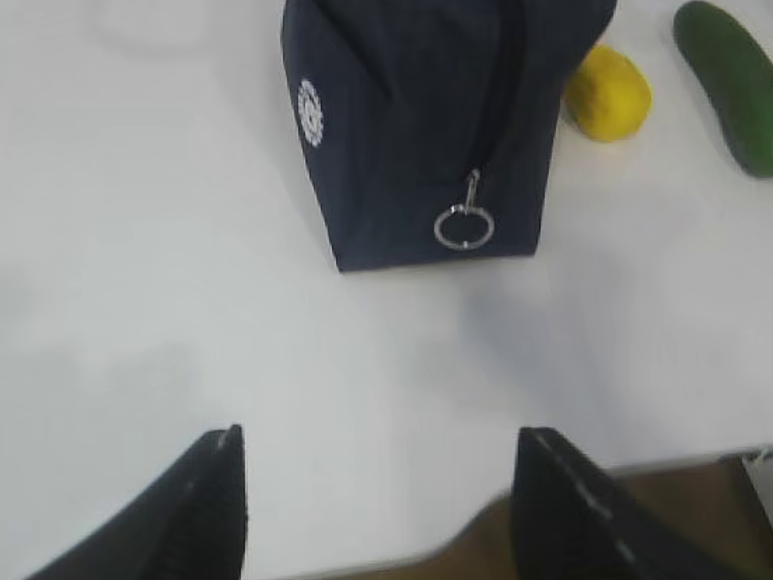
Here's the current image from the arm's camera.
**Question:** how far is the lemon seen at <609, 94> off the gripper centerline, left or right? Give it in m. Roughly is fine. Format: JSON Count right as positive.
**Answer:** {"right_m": 0.14}

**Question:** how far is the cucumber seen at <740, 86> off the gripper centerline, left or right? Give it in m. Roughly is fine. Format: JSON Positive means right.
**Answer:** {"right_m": 0.23}

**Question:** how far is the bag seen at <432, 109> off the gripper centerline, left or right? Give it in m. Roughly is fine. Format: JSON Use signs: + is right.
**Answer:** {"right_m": 0.02}

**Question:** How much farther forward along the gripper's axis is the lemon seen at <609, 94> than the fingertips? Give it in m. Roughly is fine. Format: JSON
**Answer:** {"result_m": 0.33}

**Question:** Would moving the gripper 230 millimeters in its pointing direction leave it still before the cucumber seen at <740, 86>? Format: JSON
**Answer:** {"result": true}

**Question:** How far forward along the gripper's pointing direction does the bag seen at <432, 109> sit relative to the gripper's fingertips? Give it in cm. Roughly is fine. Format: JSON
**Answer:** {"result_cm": 19}

